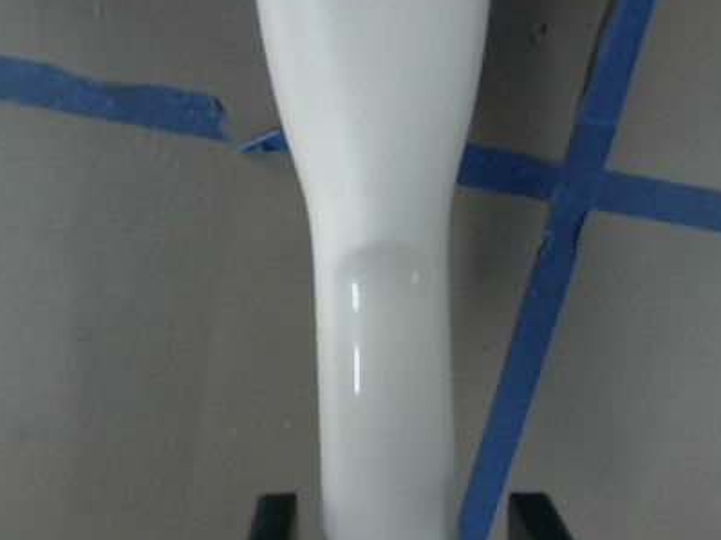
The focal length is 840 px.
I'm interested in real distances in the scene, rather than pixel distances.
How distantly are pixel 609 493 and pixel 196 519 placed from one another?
0.111 m

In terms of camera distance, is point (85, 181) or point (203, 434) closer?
point (85, 181)

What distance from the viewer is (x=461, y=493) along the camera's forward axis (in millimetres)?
229

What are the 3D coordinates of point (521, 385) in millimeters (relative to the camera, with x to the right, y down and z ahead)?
(41, 29, 215)

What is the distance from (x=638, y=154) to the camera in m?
0.193

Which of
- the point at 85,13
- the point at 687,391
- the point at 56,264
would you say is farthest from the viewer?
the point at 687,391

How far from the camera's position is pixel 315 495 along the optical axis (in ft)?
0.744

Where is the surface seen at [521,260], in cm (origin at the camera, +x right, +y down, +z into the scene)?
(3.8, -0.2, 20.2)

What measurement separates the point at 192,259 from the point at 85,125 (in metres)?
0.039

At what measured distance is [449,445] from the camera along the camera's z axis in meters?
0.155

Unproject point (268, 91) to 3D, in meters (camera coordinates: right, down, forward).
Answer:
(-0.020, -0.040, 0.185)

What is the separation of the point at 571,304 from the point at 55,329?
127mm

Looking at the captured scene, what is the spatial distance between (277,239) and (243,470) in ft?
0.215

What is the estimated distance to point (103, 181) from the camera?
19.1 cm

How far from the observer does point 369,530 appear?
15.3 centimetres

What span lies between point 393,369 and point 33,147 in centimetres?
9.9

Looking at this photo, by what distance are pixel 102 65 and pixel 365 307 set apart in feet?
0.271

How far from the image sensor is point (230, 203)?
19.4 centimetres

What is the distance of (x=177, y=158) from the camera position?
190 mm

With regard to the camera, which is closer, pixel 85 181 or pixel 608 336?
pixel 85 181

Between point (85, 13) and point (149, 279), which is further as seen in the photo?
point (149, 279)

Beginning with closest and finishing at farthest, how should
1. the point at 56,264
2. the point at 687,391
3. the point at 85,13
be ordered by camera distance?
the point at 85,13
the point at 56,264
the point at 687,391

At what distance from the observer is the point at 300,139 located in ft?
0.512
